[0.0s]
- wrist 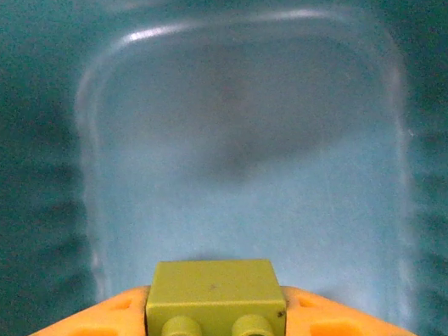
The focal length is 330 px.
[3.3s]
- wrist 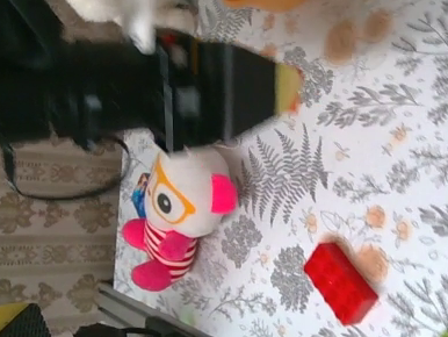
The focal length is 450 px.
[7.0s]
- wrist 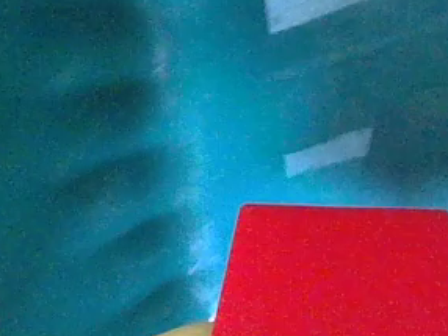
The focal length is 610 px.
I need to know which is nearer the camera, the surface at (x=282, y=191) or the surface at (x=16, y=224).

The surface at (x=16, y=224).

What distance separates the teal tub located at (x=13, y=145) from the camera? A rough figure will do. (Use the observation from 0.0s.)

About 11 cm.

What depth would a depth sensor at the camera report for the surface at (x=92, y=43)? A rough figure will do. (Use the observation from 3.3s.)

About 26 cm.

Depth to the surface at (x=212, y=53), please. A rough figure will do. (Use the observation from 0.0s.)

About 14 cm.

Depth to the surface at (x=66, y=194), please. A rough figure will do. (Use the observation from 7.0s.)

About 12 cm.

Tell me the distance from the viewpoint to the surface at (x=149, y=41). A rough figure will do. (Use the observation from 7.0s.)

About 13 cm.

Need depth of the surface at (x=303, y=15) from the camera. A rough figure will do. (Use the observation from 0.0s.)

About 13 cm.

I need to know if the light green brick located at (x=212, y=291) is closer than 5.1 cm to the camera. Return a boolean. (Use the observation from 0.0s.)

False

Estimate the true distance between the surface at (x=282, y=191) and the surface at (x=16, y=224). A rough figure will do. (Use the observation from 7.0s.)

About 5 cm.

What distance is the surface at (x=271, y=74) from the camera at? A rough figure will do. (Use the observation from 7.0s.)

About 13 cm.

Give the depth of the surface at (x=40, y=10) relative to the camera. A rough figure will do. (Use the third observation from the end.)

About 10 cm.

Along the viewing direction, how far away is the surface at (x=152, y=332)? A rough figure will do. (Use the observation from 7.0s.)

About 14 cm.

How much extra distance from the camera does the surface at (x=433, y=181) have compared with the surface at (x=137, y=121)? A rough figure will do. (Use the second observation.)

About 6 cm.

